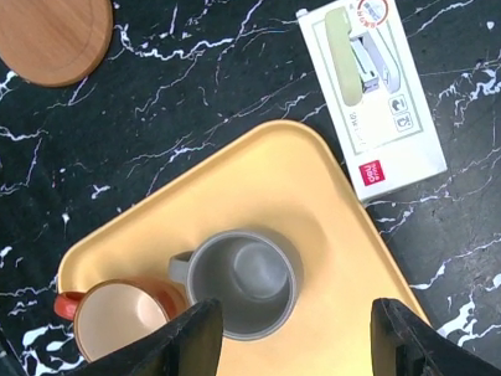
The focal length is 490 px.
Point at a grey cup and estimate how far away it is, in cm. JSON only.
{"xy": [248, 271], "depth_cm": 32.9}
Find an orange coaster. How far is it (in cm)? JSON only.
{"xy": [50, 5], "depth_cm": 32.3}
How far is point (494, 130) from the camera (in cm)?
30.3
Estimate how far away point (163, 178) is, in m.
0.338
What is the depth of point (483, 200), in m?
0.311
